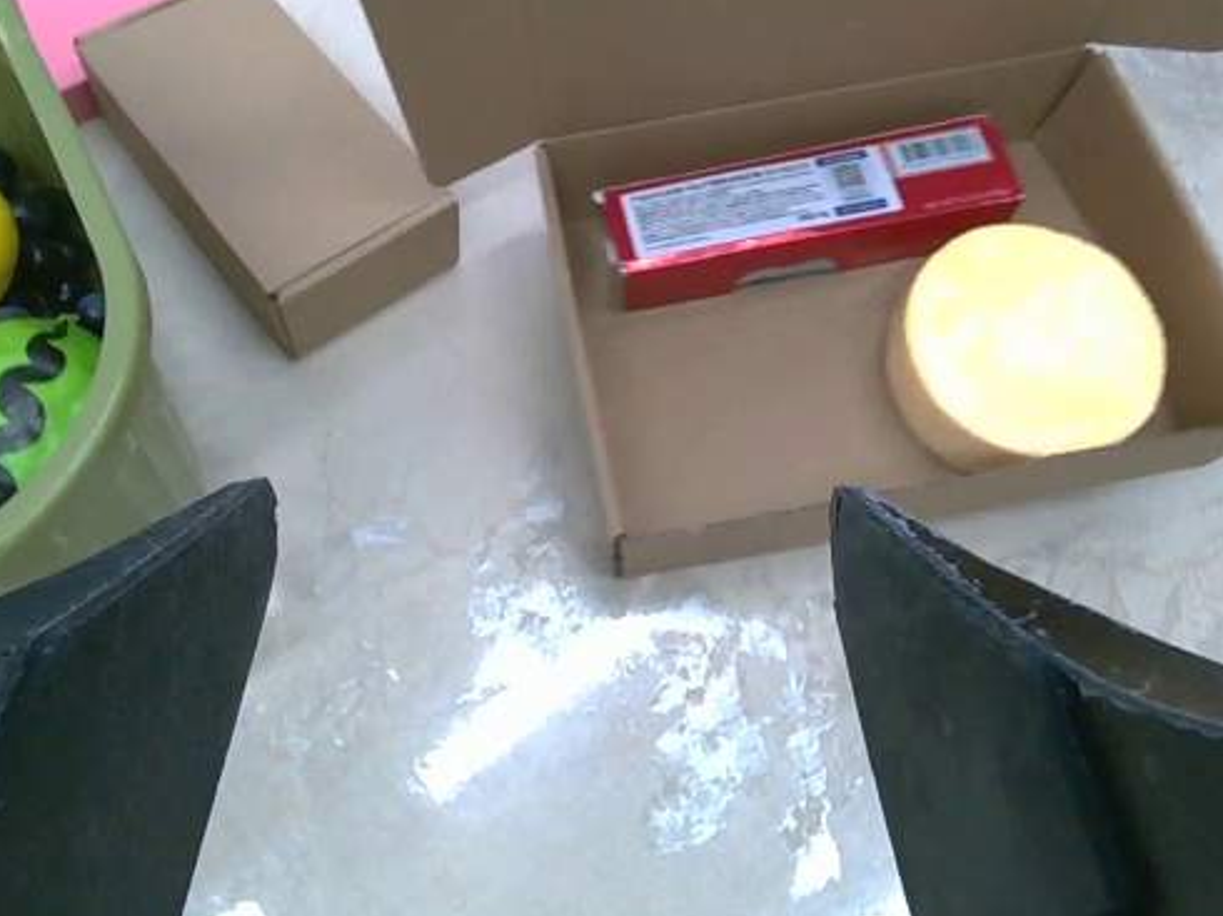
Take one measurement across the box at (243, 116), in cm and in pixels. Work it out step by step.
Physical span ~ 18.5 cm
Opposite edges: (156, 6), (389, 302)
Apparent span = sqrt((389 - 156)**2 + (302 - 6)**2) = 377 px
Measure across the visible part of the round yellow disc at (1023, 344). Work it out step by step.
Physical span ~ 10.3 cm
Opposite edges: (1000, 226), (1046, 456)
Apparent span = sqrt((1046 - 1000)**2 + (456 - 226)**2) = 235 px
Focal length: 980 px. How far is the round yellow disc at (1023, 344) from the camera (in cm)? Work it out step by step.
Depth = focal length * physical span / apparent span = 980 * 10.3 / 235 = 43.0 cm
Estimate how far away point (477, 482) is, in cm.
41.8
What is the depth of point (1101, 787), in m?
0.069
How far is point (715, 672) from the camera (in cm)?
38.9
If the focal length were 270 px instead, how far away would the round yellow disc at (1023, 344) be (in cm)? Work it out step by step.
Depth = focal length * physical span / apparent span = 270 * 10.3 / 235 = 11.8 cm
